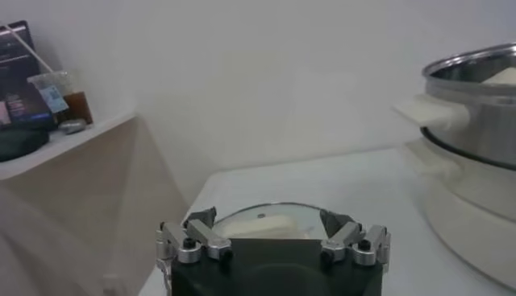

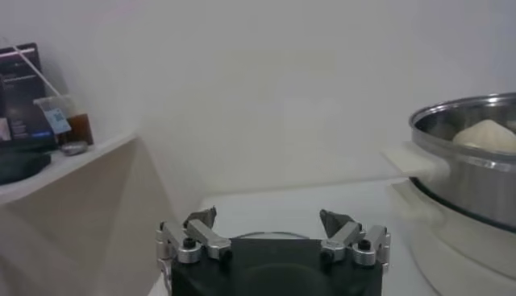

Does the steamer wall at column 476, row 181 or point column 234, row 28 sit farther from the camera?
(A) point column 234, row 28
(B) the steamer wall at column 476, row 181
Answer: (A)
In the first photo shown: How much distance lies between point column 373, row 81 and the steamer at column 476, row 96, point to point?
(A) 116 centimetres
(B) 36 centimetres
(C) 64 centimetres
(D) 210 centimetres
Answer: (B)
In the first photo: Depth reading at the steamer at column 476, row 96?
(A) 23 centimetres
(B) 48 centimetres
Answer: (A)
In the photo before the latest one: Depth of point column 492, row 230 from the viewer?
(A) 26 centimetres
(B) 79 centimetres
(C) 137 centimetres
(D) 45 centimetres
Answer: (A)
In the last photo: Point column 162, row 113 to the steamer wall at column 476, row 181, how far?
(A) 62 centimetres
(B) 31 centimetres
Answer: (A)
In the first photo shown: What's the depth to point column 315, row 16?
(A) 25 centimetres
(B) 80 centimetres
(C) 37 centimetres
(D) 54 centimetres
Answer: (D)
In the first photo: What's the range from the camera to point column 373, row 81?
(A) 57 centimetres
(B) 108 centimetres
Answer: (A)
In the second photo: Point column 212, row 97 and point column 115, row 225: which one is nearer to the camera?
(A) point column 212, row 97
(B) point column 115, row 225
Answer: (A)
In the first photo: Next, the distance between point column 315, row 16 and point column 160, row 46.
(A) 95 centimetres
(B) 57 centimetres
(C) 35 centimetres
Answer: (C)
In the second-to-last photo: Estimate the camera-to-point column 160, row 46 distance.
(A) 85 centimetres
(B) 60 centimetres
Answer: (B)
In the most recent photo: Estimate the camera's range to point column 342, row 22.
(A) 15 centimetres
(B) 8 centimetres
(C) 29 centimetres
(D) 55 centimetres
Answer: (D)
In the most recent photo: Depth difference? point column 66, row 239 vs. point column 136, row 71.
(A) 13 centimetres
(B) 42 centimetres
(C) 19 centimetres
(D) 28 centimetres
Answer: (C)
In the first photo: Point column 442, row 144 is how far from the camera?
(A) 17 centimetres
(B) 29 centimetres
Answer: (B)
